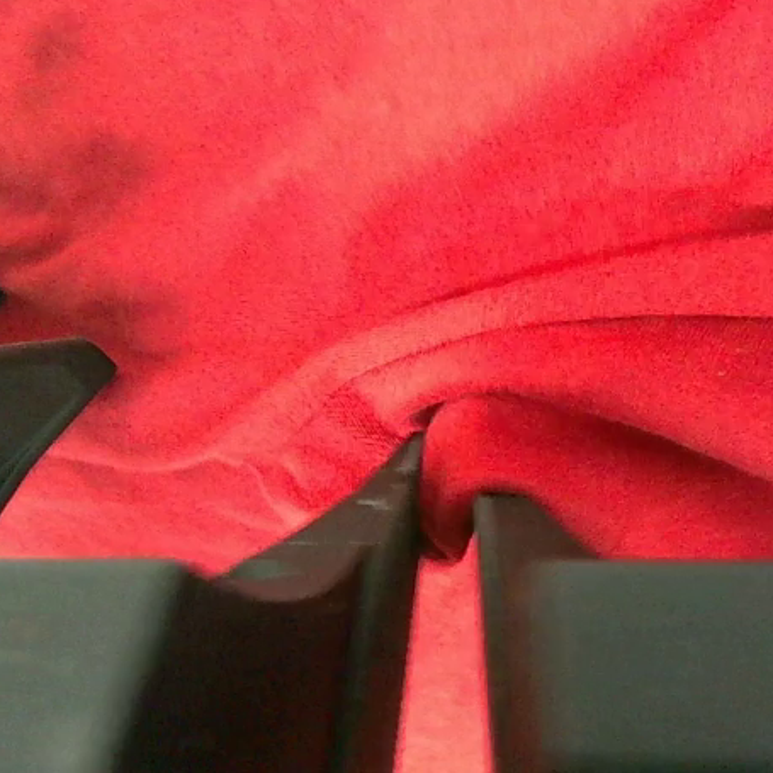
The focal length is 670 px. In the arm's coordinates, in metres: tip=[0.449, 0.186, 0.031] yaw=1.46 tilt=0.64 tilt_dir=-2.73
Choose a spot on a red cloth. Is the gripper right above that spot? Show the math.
Red cloth: pixel (478, 445)
Where the gripper would land: (459, 438)
Gap right in the picture ≈ 0.012 m
Gap up in the picture ≈ 0.009 m
Picture right, in the arm's axes = (cos(yaw), sin(yaw)) = (cos(1.46), sin(1.46)) = (0.111, 0.994)
Picture up, in the arm's axes = (-sin(yaw), cos(yaw)) = (-0.994, 0.111)
Move = gap right * picture right + gap up * picture up = 0.012 * (0.111, 0.994) + 0.009 * (-0.994, 0.111) = (-0.008, 0.013) m
New position = tip + move = (0.449, 0.186) + (-0.008, 0.013) = (0.441, 0.199) m
Length of the move = sqrt((-0.008)^2 + 0.013^2) = 0.015 m
Lined up (within 0.02 m)? 0.015 < 0.02, so yes
